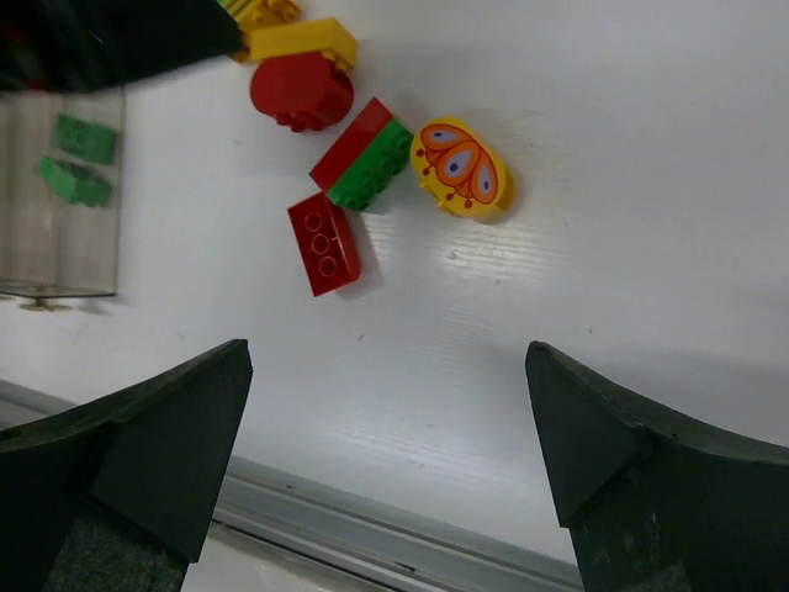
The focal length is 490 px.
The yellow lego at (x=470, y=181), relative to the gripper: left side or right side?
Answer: Right.
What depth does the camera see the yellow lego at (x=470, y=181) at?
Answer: Roughly 10.5 inches.
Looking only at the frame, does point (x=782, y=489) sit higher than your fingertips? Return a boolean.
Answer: False.
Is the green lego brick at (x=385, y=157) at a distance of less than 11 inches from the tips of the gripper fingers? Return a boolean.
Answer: True
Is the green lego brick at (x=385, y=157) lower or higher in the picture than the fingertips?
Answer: Higher.
